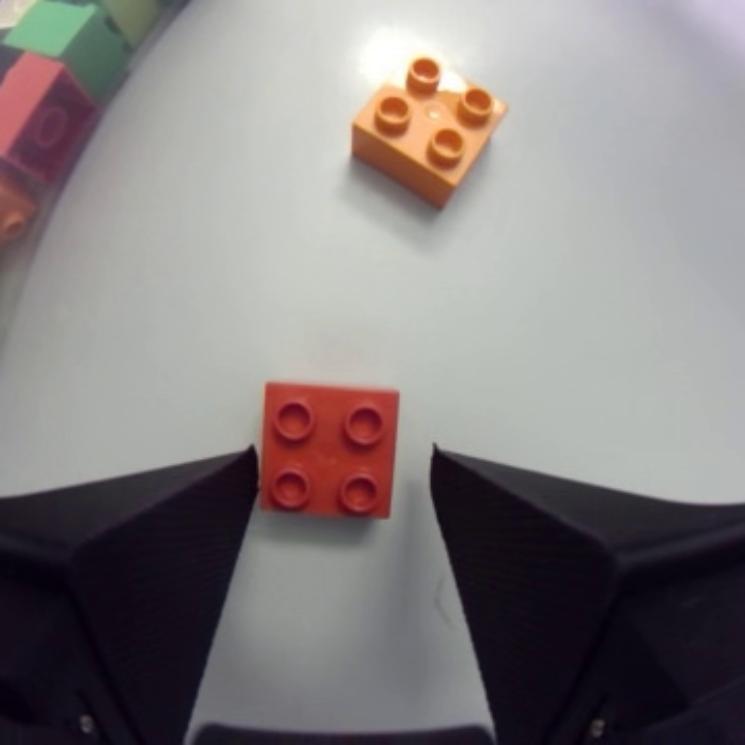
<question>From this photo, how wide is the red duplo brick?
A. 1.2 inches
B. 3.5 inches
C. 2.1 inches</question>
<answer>A. 1.2 inches</answer>
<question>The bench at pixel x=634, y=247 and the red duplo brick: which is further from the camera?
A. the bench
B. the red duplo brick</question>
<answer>A. the bench</answer>
